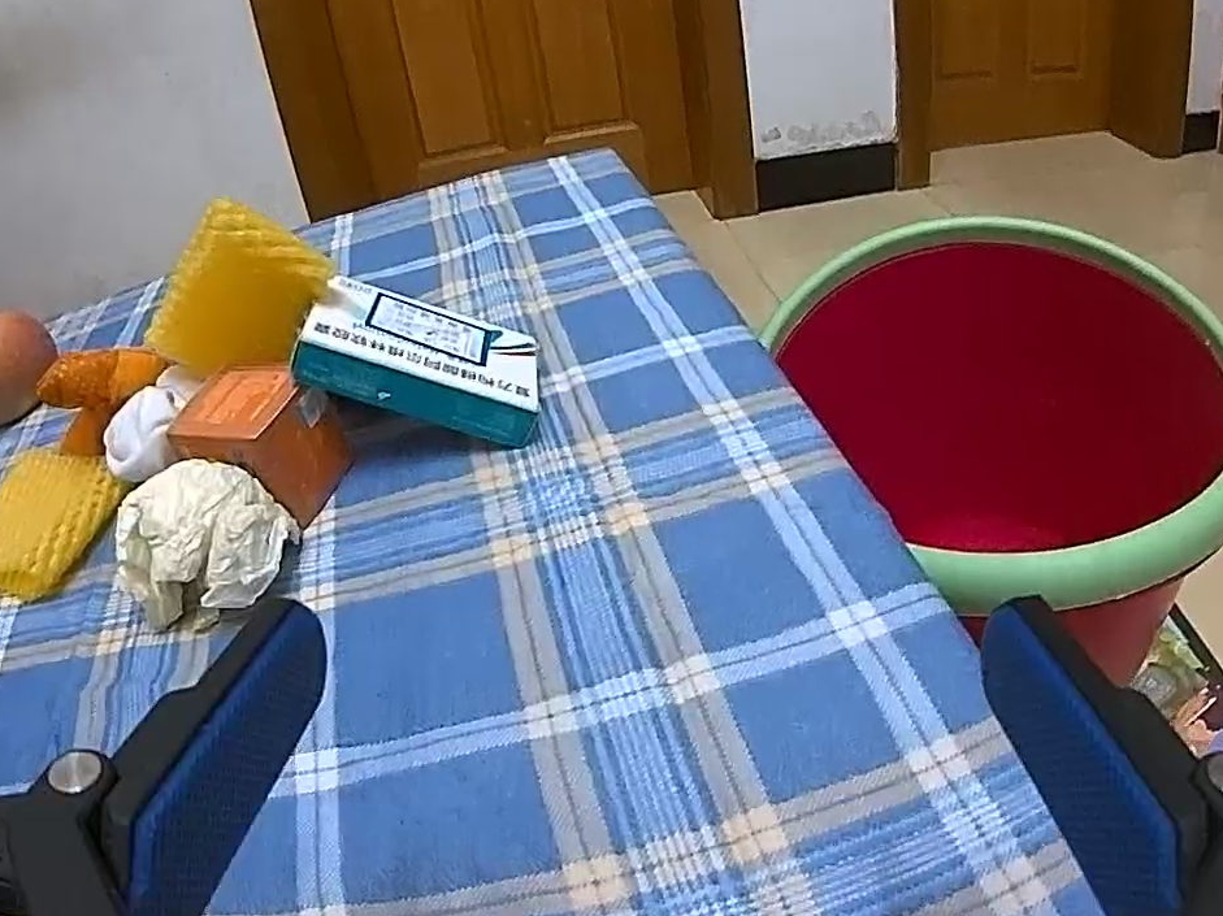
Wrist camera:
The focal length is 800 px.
1. What distance is the red bin from the camera at? Report lengths in cm. Reply in plain English.
Around 45.5 centimeters.
2. Looking at this picture, how long is the teal box at [421, 357]? Report lengths in cm. Reply in plain English.
I'd guess 8.9 centimeters.
3. Depth estimate for the teal box at [421, 357], please. Report lengths in cm. Reply in plain English.
That's 27.3 centimeters.
4. What's the distance to the orange box at [264, 434] from the camera position? Report lengths in cm. Reply in plain English.
The depth is 24.5 centimeters.
